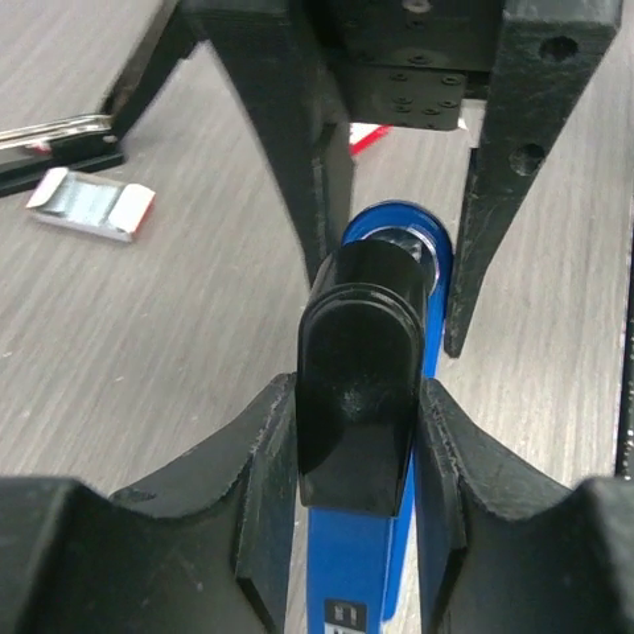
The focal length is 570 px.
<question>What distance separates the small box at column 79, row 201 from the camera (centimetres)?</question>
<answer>approx. 39 cm</answer>
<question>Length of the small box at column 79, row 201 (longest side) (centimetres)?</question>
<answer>approx. 8 cm</answer>
